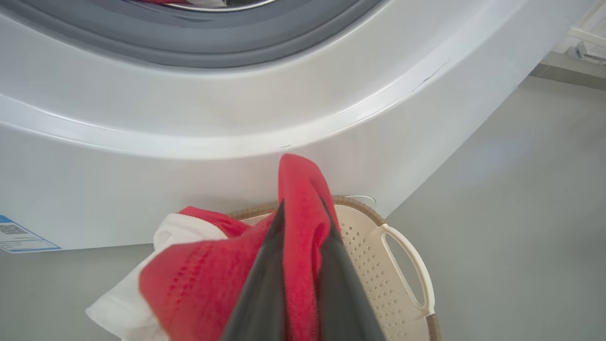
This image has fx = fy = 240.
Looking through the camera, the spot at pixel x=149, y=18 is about 0.181 m away.
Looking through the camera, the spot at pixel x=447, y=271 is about 0.457 m away.
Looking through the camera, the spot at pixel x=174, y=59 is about 0.179 m away.
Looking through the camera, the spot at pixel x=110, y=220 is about 0.294 m away.
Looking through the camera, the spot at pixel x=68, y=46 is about 0.155 m away.
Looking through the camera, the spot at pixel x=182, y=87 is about 0.194 m away.
